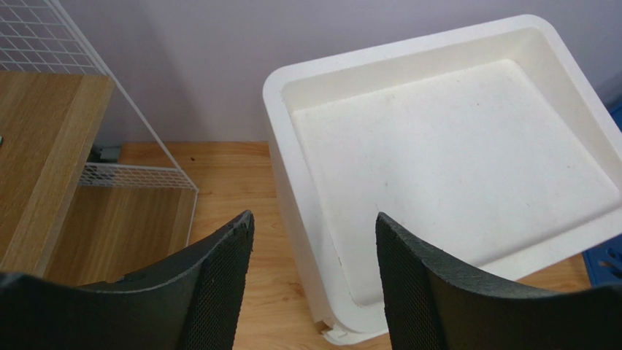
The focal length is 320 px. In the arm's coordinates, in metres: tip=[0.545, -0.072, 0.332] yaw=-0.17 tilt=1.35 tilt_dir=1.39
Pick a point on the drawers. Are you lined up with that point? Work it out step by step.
Drawers: pixel (453, 146)
Spot straight below the gripper: (309, 250)
Error right in the picture: about 0.121 m
Error up in the picture: about 0.094 m
Picture right, in the arm's axes = (cos(yaw), sin(yaw)) = (cos(-0.17), sin(-0.17)) = (0.986, -0.169)
Picture up, in the arm's axes = (-sin(yaw), cos(yaw)) = (0.169, 0.986)
Move = error right * picture right + error up * picture up = 0.121 * (0.986, -0.169) + 0.094 * (0.169, 0.986) = (0.135, 0.072) m
New position = tip + move = (0.545, -0.072) + (0.135, 0.072) = (0.680, 0.000) m
Length of the move = sqrt(0.135^2 + 0.072^2) = 0.153 m
Lined up (within 0.02 m)? 0.153 >= 0.02, so no
